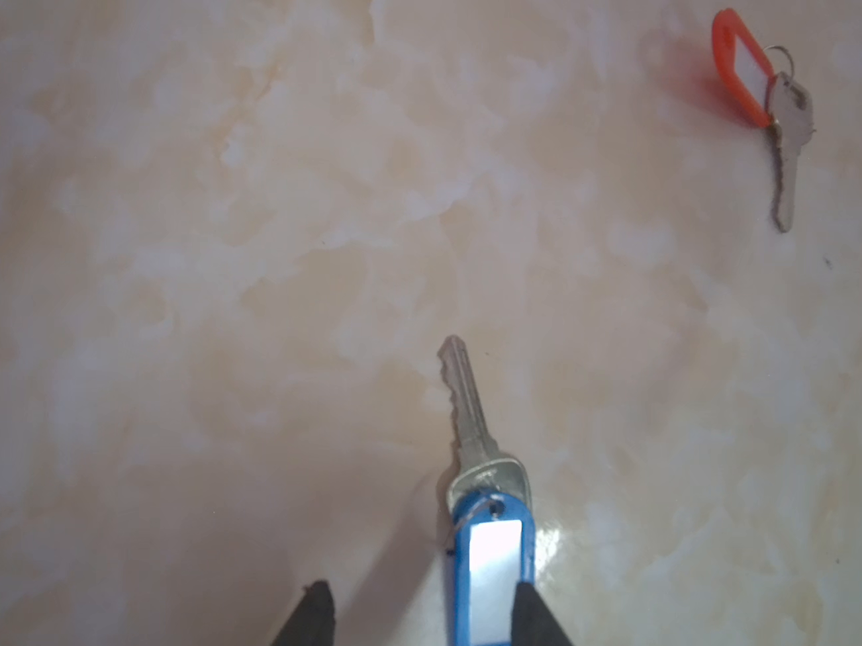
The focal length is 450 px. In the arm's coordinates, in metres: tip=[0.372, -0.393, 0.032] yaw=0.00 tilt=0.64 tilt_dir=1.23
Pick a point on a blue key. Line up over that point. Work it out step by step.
Blue key: at (490, 596)
Where the gripper would land: (394, 576)
Error right in the picture ≈ 0.025 m
Error up in the picture ≈ -0.006 m
Picture right, in the arm's axes = (cos(yaw), sin(yaw)) = (cos(0.00), sin(0.00)) = (1.000, 0.000)
Picture up, in the arm's axes = (-sin(yaw), cos(yaw)) = (0.000, 1.000)
Move = error right × picture right + error up × picture up = 0.025 × (1.000, 0.000) + (-0.006) × (0.000, 1.000) = (0.025, -0.006) m
Target = tip + move = (0.372, -0.393) + (0.025, -0.006) = (0.397, -0.399) m
Length of the move = √(0.025² + (-0.006)²) = 0.026 m
Lined up before the move (within 0.02 m)? 0.026 ≥ 0.02, so no
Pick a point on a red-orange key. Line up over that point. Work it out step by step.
Red-orange key: at (739, 69)
Where the gripper would land: (394, 576)
Error right in the picture ≈ 0.110 m
Error up in the picture ≈ 0.142 m
Picture right, in the arm's axes = (cos(yaw), sin(yaw)) = (cos(0.00), sin(0.00)) = (1.000, 0.000)
Picture up, in the arm's axes = (-sin(yaw), cos(yaw)) = (0.000, 1.000)
Move = error right × picture right + error up × picture up = 0.110 × (1.000, 0.000) + 0.142 × (0.000, 1.000) = (0.110, 0.142) m
Target = tip + move = (0.372, -0.393) + (0.110, 0.142) = (0.482, -0.251) m
Length of the move = √(0.110² + 0.142²) = 0.180 m
Lined up before the move (within 0.02 m)? 0.180 ≥ 0.02, so no
